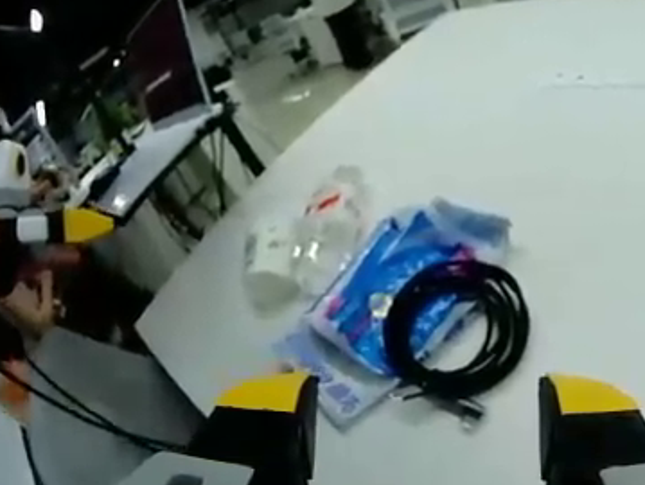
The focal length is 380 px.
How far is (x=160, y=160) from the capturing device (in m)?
0.61

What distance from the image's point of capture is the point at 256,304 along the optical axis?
435 millimetres

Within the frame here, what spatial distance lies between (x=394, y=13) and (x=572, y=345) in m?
2.83

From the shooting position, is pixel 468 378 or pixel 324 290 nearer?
pixel 468 378

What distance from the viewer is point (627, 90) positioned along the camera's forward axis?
13.54 inches

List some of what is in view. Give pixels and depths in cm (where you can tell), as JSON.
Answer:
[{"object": "cable", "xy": [455, 317]}, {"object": "blue packet", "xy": [374, 290], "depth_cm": 31.3}, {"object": "clear packet", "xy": [333, 209]}]

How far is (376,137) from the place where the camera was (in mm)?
575

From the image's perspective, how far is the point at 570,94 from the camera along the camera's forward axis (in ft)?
1.32

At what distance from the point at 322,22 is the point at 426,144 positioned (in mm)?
3666

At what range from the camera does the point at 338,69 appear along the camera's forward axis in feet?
12.34

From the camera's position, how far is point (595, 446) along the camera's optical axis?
0.06m

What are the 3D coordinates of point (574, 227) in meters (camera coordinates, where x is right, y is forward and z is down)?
(0.212, 0.274, -0.009)

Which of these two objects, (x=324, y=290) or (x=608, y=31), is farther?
(x=608, y=31)

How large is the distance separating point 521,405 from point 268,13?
5059 mm

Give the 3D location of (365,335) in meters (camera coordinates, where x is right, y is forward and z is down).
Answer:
(0.032, 0.296, 0.074)

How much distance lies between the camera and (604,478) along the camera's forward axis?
4.7 cm

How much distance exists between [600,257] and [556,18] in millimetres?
681

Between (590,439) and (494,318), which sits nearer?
(590,439)
